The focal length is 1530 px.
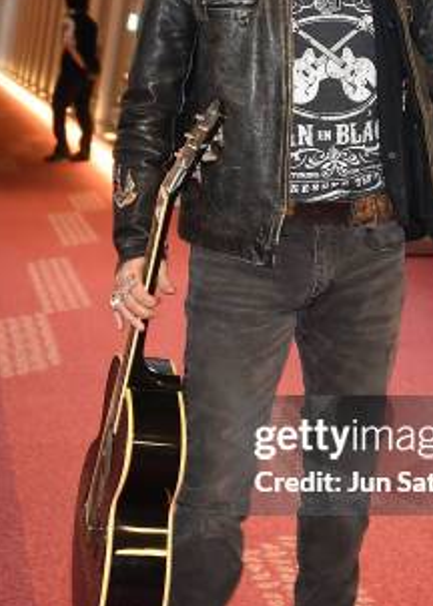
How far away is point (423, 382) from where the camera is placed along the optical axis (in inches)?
231

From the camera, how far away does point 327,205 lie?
8.35ft

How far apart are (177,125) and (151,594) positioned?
797 mm

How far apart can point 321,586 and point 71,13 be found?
1232 cm

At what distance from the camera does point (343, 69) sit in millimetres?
2528

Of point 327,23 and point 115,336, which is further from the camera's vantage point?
point 115,336

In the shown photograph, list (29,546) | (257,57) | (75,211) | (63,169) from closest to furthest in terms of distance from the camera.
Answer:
(257,57)
(29,546)
(75,211)
(63,169)

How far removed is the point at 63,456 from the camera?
4.78m

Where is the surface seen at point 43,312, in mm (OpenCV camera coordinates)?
(-813, 41, 7263)

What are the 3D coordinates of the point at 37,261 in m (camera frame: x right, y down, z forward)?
(-1.03, -0.24, 8.84)

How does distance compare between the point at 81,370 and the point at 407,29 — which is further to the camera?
the point at 81,370

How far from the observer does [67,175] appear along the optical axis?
46.5 ft

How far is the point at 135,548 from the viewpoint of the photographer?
2409 mm

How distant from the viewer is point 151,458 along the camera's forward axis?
94.0 inches

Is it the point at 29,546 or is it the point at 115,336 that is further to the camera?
the point at 115,336

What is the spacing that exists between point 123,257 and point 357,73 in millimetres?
498

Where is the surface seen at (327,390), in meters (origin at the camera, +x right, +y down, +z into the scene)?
(0.20, 0.15, 2.72)

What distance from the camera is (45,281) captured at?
815 centimetres

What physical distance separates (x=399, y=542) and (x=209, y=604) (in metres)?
1.53

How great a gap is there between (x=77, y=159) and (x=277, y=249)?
13356mm

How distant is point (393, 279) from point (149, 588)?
70cm

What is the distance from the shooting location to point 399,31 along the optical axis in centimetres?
252

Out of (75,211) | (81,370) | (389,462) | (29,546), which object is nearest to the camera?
(29,546)
